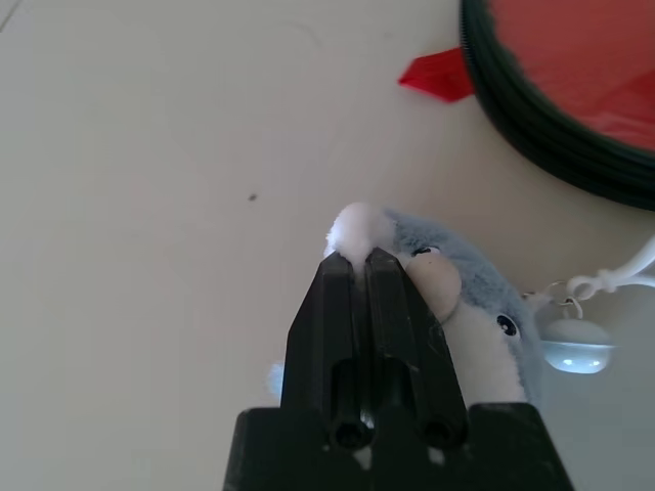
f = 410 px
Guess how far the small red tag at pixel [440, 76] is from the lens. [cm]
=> About 19 centimetres from the camera.
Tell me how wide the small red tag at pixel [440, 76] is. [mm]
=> Just about 26 millimetres.
